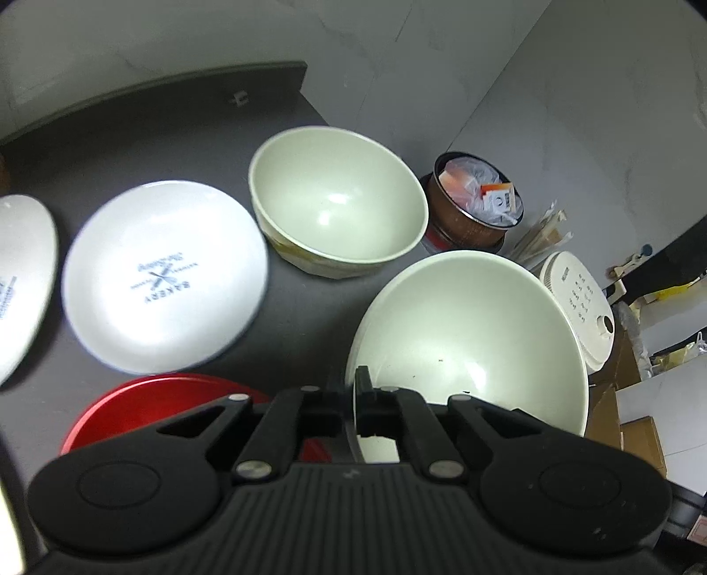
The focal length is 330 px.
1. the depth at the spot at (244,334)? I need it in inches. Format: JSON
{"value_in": 9.6}
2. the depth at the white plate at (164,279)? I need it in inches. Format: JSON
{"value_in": 9.3}
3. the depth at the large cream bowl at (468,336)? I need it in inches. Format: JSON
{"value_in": 8.2}
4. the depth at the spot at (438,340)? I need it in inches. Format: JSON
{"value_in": 8.3}
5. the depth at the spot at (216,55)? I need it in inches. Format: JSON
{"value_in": 12.0}
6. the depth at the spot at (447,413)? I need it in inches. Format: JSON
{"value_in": 3.7}
